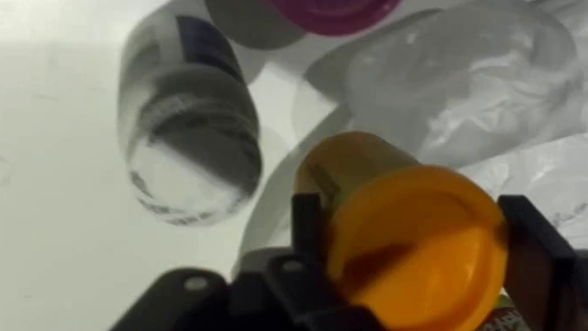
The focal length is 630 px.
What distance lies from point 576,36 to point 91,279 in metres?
0.24

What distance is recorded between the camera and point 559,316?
134mm

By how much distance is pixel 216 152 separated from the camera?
0.19 m

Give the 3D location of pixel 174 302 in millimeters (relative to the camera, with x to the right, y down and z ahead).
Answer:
(-21, 24, 112)

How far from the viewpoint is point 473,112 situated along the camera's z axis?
245 millimetres

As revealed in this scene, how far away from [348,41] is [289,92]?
0.110ft

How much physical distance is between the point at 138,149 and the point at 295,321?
0.10 metres

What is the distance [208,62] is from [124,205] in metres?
0.11

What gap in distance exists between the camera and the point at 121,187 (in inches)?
11.04

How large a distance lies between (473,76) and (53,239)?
0.20 metres

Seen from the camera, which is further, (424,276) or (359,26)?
(359,26)

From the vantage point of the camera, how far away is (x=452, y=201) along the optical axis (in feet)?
0.50

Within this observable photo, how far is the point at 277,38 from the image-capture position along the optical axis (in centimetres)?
26.1

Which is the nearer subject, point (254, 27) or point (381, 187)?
point (381, 187)

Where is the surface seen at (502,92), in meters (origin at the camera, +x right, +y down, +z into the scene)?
(0.081, -0.028, 0.245)

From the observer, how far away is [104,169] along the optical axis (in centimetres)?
27.5

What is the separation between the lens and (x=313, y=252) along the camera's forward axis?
0.13 m

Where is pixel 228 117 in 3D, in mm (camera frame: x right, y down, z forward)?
(-20, -14, 189)

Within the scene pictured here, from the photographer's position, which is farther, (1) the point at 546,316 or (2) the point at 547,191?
(2) the point at 547,191

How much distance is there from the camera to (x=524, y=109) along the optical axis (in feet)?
0.81

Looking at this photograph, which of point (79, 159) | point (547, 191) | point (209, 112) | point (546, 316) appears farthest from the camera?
point (547, 191)

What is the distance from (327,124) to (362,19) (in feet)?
0.28

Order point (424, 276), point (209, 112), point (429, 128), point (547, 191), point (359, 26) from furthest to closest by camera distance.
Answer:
point (547, 191) → point (429, 128) → point (359, 26) → point (209, 112) → point (424, 276)
